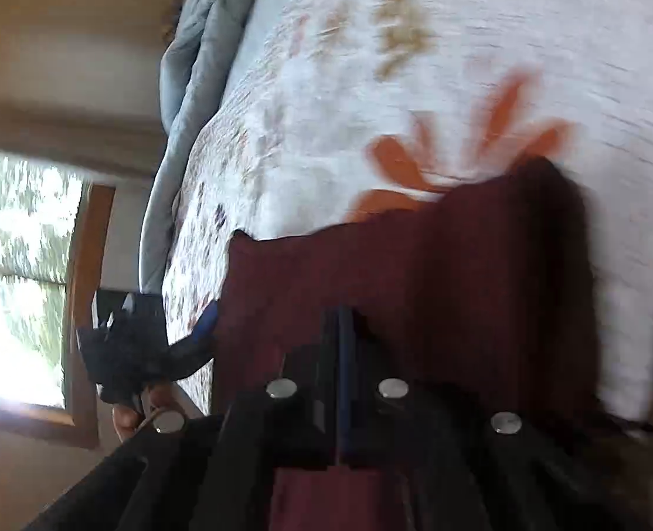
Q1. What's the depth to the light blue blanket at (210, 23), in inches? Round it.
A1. From where the picture was taken, the light blue blanket at (210, 23) is about 34in away.

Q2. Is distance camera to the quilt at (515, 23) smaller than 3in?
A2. no

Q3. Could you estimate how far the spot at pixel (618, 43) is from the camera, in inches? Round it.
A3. Looking through the camera, the spot at pixel (618, 43) is about 3in away.

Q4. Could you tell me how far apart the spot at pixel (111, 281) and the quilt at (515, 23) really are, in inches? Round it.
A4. The vector from the spot at pixel (111, 281) to the quilt at (515, 23) has a length of 76in.

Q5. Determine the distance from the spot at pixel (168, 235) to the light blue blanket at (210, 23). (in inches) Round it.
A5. The spot at pixel (168, 235) and the light blue blanket at (210, 23) sit about 28in from each other.

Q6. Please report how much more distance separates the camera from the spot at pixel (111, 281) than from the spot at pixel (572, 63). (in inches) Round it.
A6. With the spot at pixel (572, 63) set to zero depth, the spot at pixel (111, 281) sits at 60in.

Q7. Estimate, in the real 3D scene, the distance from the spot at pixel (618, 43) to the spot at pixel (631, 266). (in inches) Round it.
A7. Measured point to point, the spot at pixel (618, 43) and the spot at pixel (631, 266) are 3in apart.

